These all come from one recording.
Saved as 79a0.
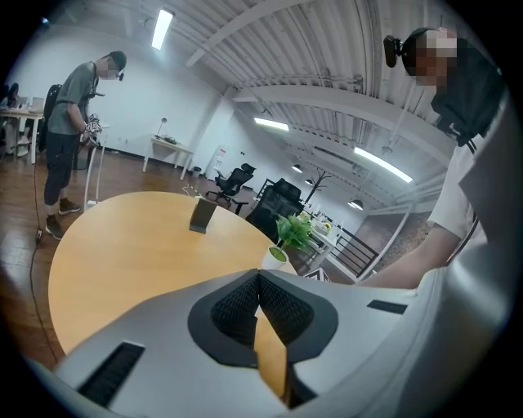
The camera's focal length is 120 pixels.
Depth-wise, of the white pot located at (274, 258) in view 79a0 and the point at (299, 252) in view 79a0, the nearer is the white pot located at (274, 258) in view 79a0.
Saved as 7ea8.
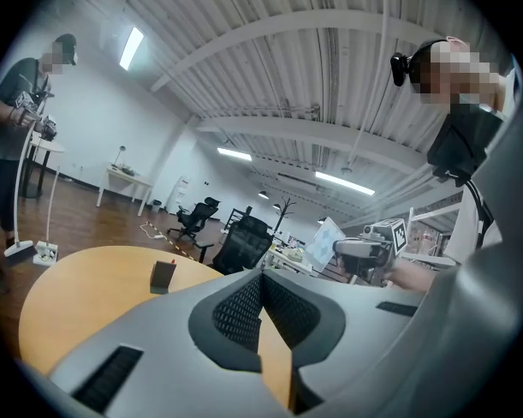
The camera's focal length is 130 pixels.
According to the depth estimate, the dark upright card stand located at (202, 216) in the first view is 0.5m from the camera.
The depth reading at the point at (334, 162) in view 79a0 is 3.9m.
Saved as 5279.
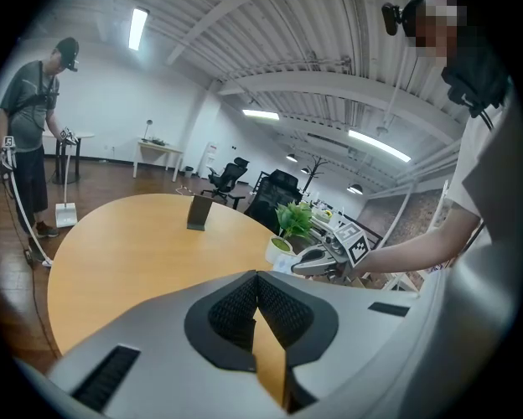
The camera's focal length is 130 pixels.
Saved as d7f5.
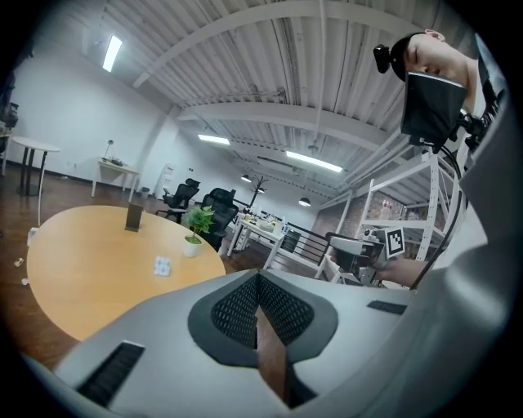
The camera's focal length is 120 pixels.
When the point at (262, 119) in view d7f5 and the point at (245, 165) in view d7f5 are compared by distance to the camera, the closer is the point at (262, 119) in view d7f5.
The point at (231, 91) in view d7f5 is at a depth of 1.9m.
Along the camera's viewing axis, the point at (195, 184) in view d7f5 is 2.5m out.
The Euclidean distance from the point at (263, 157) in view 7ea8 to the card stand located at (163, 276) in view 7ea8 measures 4.4m.
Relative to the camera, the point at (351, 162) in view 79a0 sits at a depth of 3.3m.
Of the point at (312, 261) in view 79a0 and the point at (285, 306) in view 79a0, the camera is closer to the point at (285, 306) in view 79a0.
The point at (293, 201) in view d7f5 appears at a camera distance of 5.3m.
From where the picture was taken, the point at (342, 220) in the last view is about 3.2m away.
